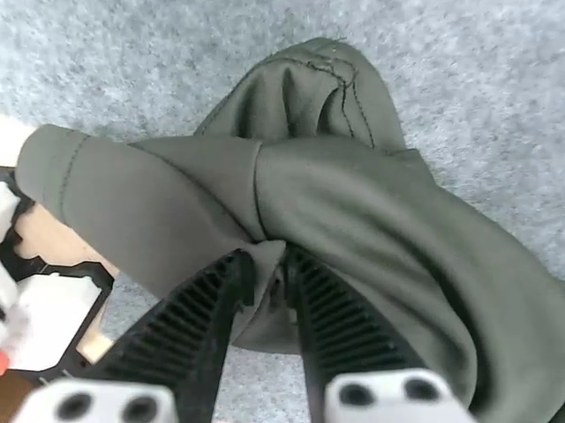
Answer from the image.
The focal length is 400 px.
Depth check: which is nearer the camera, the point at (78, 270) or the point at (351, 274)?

the point at (351, 274)

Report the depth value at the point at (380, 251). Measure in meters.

Its depth is about 0.147 m.

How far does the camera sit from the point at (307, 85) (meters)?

Approximately 0.143 m.

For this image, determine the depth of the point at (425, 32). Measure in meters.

It's roughly 0.142 m from the lens.

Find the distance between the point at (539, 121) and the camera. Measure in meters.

I'd say 0.157 m.

